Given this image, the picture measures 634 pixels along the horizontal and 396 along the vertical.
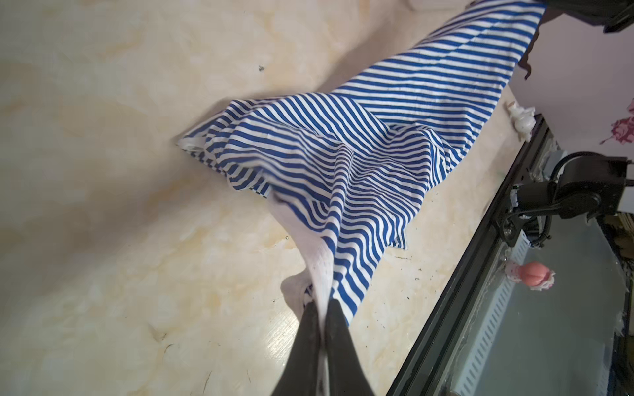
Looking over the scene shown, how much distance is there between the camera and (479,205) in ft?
1.42

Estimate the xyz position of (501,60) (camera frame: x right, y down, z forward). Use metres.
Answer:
(0.224, -0.151, 0.274)

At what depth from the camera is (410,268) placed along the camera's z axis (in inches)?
13.24

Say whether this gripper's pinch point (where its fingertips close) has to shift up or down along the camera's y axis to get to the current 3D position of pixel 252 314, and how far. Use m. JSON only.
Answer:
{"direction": "down", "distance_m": 0.073}

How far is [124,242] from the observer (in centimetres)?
20.7

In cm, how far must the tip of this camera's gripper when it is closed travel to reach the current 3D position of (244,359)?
19.1

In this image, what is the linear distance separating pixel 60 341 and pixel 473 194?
1.887ft

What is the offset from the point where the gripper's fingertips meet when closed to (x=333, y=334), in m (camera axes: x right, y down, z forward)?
(0.005, -0.007, -0.021)

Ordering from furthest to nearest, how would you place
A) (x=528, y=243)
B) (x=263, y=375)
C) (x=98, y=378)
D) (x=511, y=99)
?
(x=511, y=99)
(x=528, y=243)
(x=263, y=375)
(x=98, y=378)

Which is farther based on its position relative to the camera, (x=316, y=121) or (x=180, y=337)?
(x=316, y=121)

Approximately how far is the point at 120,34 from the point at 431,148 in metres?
0.37

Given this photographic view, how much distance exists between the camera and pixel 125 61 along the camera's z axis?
0.23 m

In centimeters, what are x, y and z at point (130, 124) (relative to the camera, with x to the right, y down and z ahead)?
(-19.3, -6.4, 22.5)

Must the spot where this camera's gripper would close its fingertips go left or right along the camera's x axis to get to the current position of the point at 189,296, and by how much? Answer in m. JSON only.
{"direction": "left", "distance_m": 0.129}

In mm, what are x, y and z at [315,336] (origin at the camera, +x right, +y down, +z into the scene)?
(-1, 44, 72)

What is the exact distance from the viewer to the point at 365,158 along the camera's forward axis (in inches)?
11.70

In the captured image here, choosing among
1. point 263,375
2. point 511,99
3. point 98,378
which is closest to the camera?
point 98,378

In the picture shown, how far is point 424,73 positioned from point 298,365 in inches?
12.89

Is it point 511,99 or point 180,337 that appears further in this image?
point 511,99

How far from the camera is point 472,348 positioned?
0.35m

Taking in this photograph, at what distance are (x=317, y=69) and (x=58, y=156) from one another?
0.30 metres

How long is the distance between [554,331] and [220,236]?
25.82 inches

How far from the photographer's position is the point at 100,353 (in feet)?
0.61

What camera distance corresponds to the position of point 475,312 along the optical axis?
1.204 ft

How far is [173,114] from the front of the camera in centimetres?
24.3

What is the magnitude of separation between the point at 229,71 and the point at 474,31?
29.9 centimetres

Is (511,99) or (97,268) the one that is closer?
(97,268)
